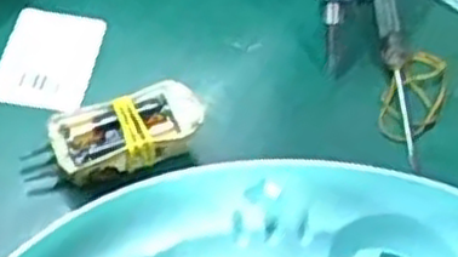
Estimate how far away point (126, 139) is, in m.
0.458
